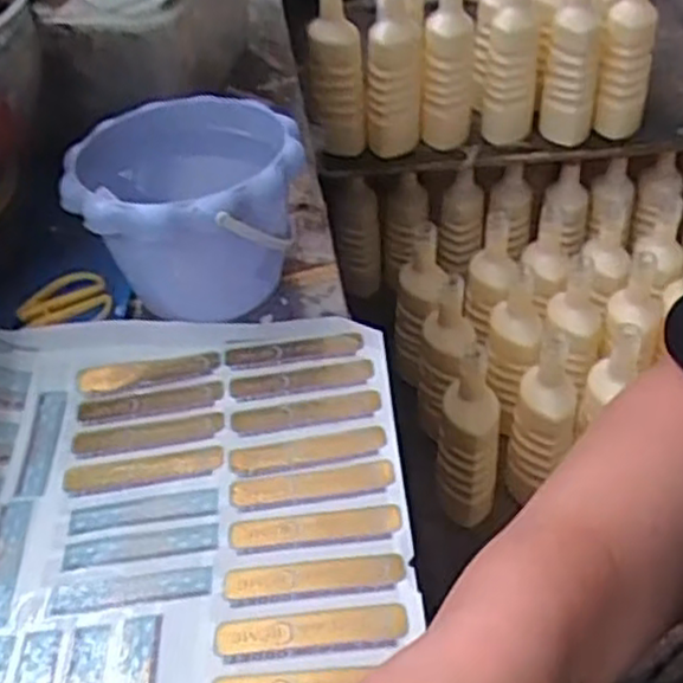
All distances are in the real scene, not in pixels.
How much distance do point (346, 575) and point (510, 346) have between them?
0.74 metres

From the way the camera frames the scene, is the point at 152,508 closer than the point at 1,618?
No

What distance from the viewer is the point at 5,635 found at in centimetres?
43.4

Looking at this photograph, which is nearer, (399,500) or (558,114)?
(399,500)

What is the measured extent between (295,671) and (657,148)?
1197 millimetres

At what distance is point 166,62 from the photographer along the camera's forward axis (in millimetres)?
715

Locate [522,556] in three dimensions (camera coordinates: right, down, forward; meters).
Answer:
(0.057, 0.068, 0.270)

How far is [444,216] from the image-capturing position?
1447mm

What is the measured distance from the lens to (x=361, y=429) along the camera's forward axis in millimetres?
526

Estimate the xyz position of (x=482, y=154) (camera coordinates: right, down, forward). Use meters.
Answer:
(0.219, -0.290, 1.345)

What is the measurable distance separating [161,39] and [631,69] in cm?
87.9

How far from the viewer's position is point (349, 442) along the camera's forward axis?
1.701 ft

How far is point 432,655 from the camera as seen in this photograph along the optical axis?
233mm

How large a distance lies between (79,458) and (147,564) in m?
0.10

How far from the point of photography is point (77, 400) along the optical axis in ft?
1.84

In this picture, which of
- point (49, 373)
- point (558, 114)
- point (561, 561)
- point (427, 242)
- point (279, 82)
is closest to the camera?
point (561, 561)

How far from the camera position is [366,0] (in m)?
1.97

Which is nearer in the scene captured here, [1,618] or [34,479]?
[1,618]

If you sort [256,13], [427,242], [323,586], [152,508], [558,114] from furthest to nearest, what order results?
1. [558,114]
2. [427,242]
3. [256,13]
4. [152,508]
5. [323,586]

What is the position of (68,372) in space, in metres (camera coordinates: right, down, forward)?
(-0.181, 0.021, 0.574)

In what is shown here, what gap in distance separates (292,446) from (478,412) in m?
0.55

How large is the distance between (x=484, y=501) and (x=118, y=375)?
610mm

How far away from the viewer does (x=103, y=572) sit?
459 millimetres
